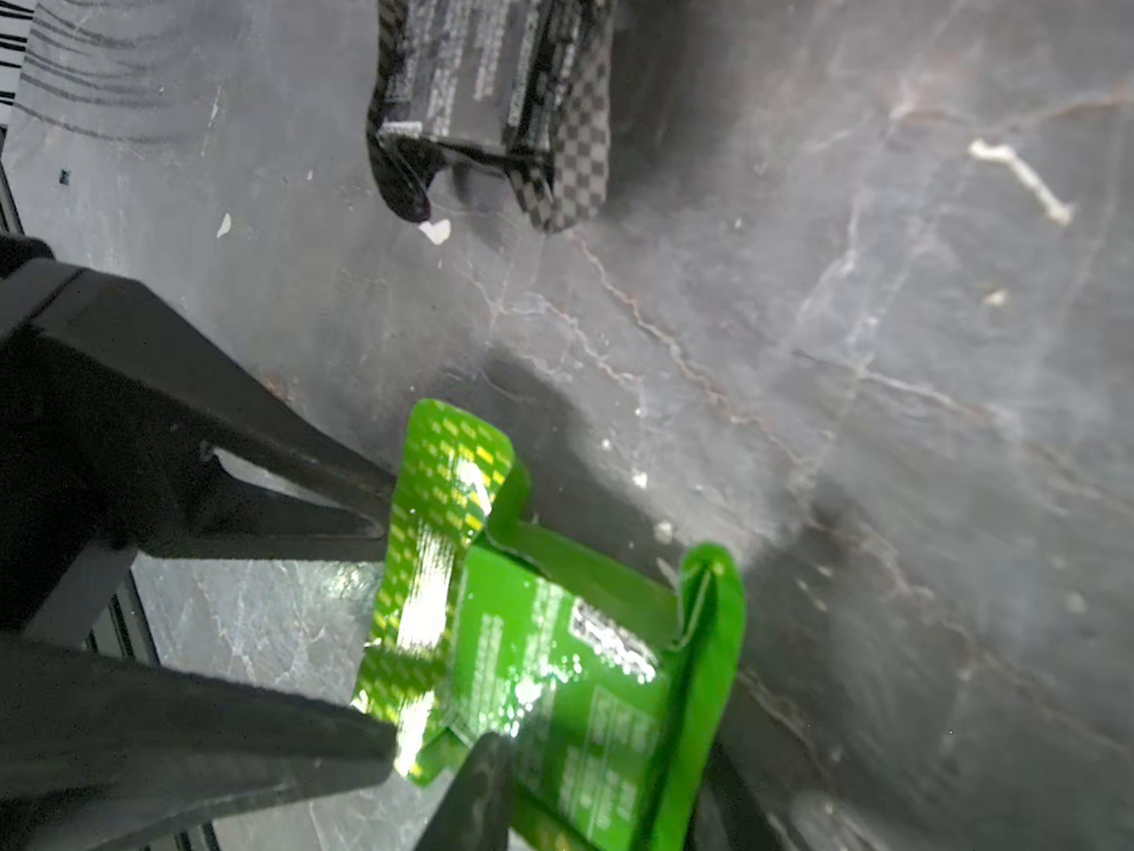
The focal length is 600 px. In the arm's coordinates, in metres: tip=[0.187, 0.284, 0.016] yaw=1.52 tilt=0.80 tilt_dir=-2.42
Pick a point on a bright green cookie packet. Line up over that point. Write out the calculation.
Bright green cookie packet: pixel (558, 664)
Where the gripper would land: (600, 749)
Offset right in the picture ≈ -0.002 m
Offset up in the picture ≈ 0.014 m
Picture right, in the arm's axes = (cos(yaw), sin(yaw)) = (cos(1.52), sin(1.52)) = (0.051, 0.999)
Picture up, in the arm's axes = (-sin(yaw), cos(yaw)) = (-0.999, 0.051)
Move = offset right × picture right + offset up × picture up = -0.002 × (0.051, 0.999) + 0.014 × (-0.999, 0.051) = (-0.014, -0.001) m
New position = tip + move = (0.187, 0.284) + (-0.014, -0.001) = (0.173, 0.283) m
Distance to move = √((-0.014)² + (-0.001)²) = 0.014 m
Lined up before moving (within 0.02 m)? 0.014 < 0.02, so yes
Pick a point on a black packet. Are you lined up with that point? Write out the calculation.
Black packet: pixel (492, 65)
Where the gripper would land: (600, 749)
Offset right in the picture ≈ -0.021 m
Offset up in the picture ≈ 0.110 m
Picture right, in the arm's axes = (cos(yaw), sin(yaw)) = (cos(1.52), sin(1.52)) = (0.051, 0.999)
Picture up, in the arm's axes = (-sin(yaw), cos(yaw)) = (-0.999, 0.051)
Move = offset right × picture right + offset up × picture up = -0.021 × (0.051, 0.999) + 0.110 × (-0.999, 0.051) = (-0.111, -0.015) m
New position = tip + move = (0.187, 0.284) + (-0.111, -0.015) = (0.076, 0.269) m
Distance to move = √((-0.111)² + (-0.015)²) = 0.112 m
Lined up (within 0.02 m)? 0.112 ≥ 0.02, so no
